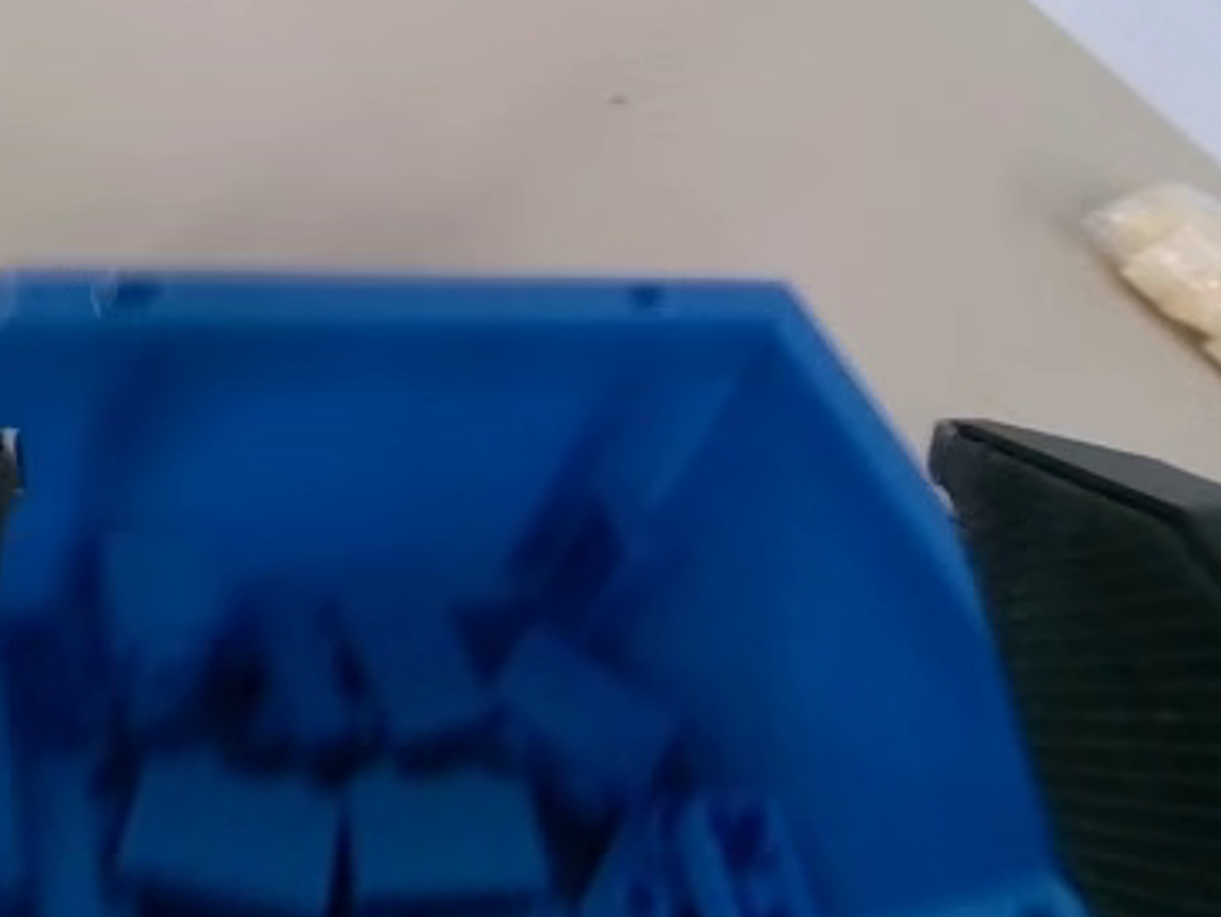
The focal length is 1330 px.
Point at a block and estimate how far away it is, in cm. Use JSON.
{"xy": [219, 838], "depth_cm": 19.1}
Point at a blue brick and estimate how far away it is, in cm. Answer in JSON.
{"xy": [597, 737], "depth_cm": 22.2}
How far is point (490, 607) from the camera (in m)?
0.24
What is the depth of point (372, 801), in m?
0.20
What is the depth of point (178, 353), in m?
0.18
